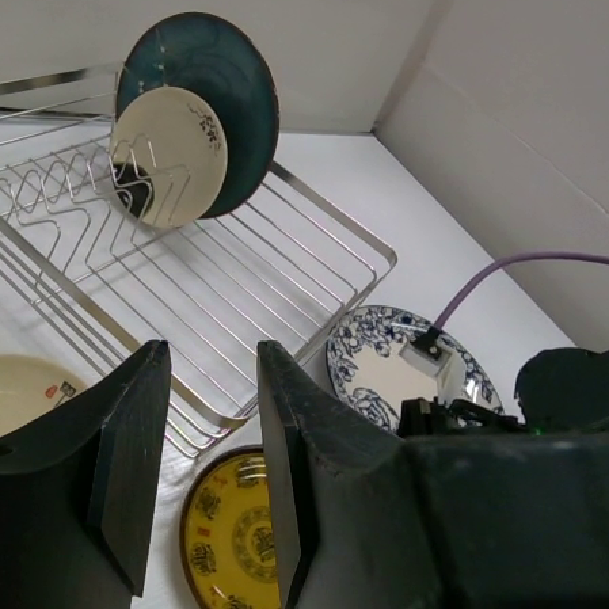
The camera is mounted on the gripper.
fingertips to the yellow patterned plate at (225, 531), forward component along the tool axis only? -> About 32mm
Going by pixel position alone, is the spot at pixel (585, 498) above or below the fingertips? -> Below
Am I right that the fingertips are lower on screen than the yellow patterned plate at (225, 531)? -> No
